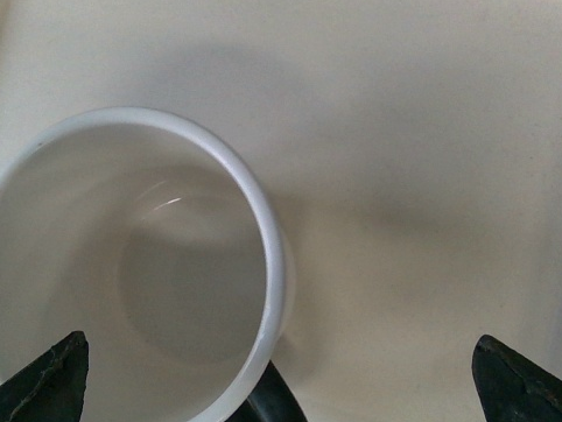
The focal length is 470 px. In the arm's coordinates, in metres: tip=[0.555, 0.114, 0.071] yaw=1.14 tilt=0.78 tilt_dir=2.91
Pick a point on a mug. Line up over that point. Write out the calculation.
Mug: at (127, 231)
Spot straight below the gripper: (305, 352)
Error right in the picture: about -0.081 m
Error up in the picture: about 0.053 m
Picture right, in the arm's axes = (cos(yaw), sin(yaw)) = (cos(1.14), sin(1.14)) = (0.418, 0.909)
Picture up, in the arm's axes = (-sin(yaw), cos(yaw)) = (-0.909, 0.418)
Move = error right * picture right + error up * picture up = -0.081 * (0.418, 0.909) + 0.053 * (-0.909, 0.418) = (-0.082, -0.051) m
Goal = tip + move = (0.555, 0.114) + (-0.082, -0.051) = (0.473, 0.063) m
Length of the move = sqrt((-0.082)^2 + (-0.051)^2) = 0.097 m
Already lined up (within 0.02 m)? 0.097 >= 0.02, so no
